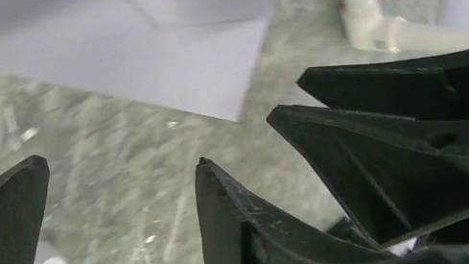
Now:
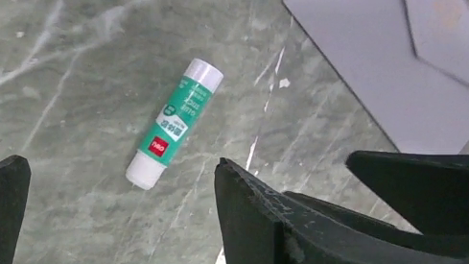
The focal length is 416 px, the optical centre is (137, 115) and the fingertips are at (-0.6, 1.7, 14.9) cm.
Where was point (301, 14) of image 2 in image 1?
[8, 65]
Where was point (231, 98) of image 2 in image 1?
out of view
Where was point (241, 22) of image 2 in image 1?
out of view
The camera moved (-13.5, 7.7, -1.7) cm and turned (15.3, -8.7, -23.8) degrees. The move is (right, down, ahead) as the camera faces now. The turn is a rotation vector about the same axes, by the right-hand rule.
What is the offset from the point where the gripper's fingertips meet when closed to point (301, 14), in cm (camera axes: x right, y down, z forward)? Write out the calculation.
In image 1: (8, 65)
Lens distortion: small
Without the rotation = (8, 65) rotated by (-15.3, 8.7, 23.8) degrees = (81, 140)
Disparity in x = 81 - 301 = -220 px
Pixels from centre = 81 - 137 = -56 px
Depth = (focal length * move right - pixels from centre * move ahead) / disparity = (416 * (-13.5) - (-56) * (-1.7)) / (-220) = (-5616 - 95.2) / (-220) = -5711.2 / (-220) = 26.0 cm
Right of the camera ≈ 10.4 cm
Down from the camera ≈ -6.4 cm
Offset = (right, down, depth) - fingertips = (10.4, -6.4, 26.0) - (-0.6, 1.7, 14.9) = (11.0, -8.1, 11.1) cm
Between the fingers? no
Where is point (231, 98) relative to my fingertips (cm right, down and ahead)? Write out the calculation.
In image 1: out of view, so can't triangulate
Estimated depth ≈ 25.4 cm
Right of the camera = (x - centre x) * depth / focal length = (231 - 137) * 25.4 / 416 = 5.7 cm
Down from the camera = (y - centre y) * depth / focal length = (98 - 115) * 25.4 / 416 = -1.0 cm
Offset = (right, down, depth) - fingertips = (5.7, -1.0, 25.4) - (-0.6, 1.7, 14.9) = (6.3, -2.7, 10.5) cm
Between the fingers? no
